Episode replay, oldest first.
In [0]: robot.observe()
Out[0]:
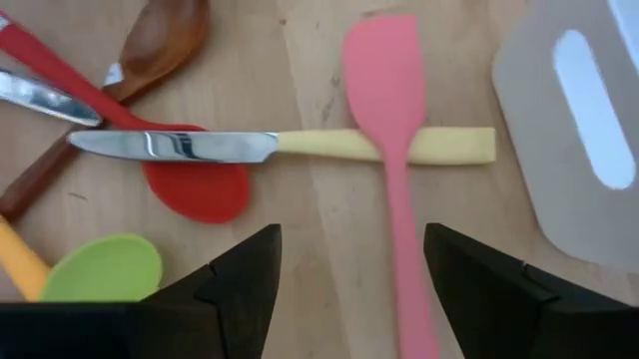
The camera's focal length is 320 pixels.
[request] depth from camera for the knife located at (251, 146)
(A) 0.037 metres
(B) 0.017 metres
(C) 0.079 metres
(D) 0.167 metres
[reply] (D)
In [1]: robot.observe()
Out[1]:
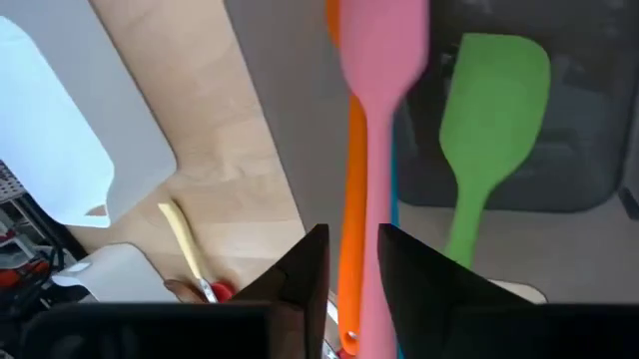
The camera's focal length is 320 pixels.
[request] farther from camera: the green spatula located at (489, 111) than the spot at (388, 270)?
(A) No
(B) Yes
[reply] (B)
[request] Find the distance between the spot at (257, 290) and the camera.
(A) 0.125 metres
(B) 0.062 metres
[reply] (B)
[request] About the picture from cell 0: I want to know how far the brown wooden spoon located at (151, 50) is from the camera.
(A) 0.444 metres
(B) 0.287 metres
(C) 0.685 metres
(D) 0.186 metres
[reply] (D)
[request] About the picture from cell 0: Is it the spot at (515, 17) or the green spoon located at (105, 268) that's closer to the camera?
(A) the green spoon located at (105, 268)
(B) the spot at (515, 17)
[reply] (A)
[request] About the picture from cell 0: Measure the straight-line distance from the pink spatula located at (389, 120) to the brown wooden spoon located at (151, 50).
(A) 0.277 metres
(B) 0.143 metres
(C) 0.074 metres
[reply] (B)
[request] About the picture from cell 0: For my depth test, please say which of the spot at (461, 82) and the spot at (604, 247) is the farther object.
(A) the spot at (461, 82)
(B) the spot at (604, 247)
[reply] (A)
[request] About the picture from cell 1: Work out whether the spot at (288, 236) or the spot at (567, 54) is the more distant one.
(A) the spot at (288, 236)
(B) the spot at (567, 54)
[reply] (A)
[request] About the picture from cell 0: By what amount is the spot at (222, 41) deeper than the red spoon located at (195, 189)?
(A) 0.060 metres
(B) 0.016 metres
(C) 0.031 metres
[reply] (C)
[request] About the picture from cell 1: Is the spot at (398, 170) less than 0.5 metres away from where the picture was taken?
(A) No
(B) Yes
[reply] (B)
